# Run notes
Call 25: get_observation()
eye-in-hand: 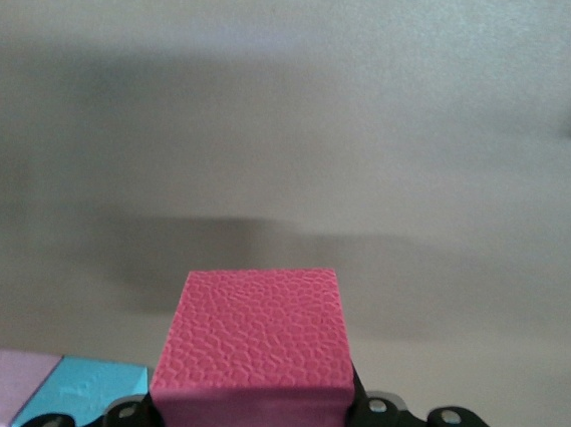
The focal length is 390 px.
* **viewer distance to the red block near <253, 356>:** 0.121 m.
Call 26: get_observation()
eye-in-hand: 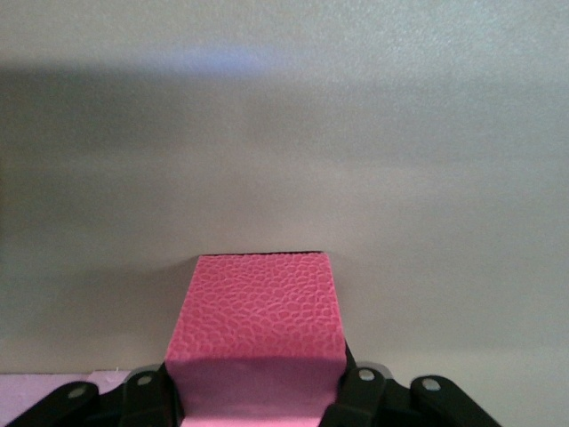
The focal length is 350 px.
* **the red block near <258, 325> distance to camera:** 0.124 m.
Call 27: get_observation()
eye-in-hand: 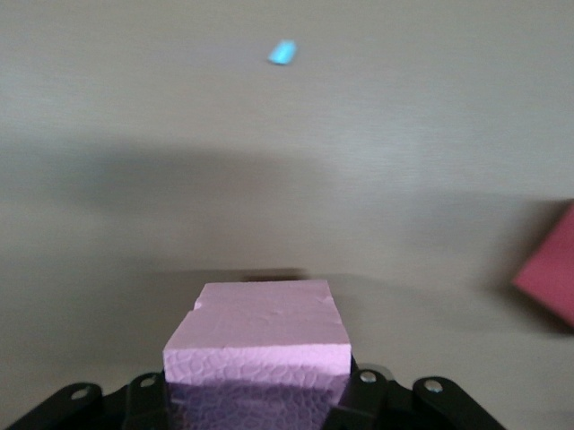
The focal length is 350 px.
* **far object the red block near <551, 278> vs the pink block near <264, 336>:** The red block.
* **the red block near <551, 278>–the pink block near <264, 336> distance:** 0.158 m.
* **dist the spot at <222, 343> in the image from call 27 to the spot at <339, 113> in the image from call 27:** 0.126 m.
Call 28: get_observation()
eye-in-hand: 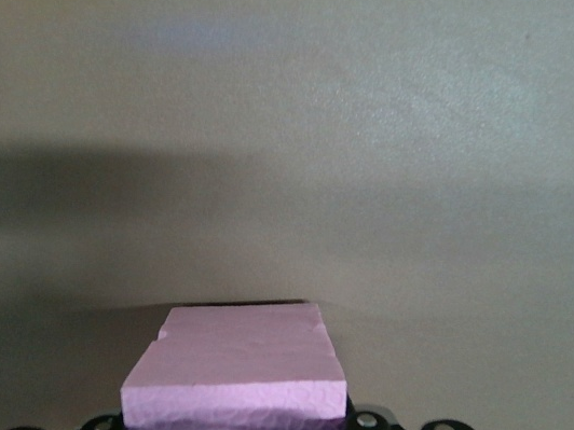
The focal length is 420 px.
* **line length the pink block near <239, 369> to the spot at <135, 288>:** 0.074 m.
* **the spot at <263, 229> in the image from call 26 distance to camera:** 0.159 m.
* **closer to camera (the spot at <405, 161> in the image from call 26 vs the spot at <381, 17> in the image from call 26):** The spot at <381, 17> in the image from call 26.
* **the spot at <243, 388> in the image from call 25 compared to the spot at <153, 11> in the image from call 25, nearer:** The spot at <243, 388> in the image from call 25.
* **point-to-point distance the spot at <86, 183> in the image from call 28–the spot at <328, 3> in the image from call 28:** 0.114 m.
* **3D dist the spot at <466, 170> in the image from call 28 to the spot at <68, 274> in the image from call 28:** 0.167 m.
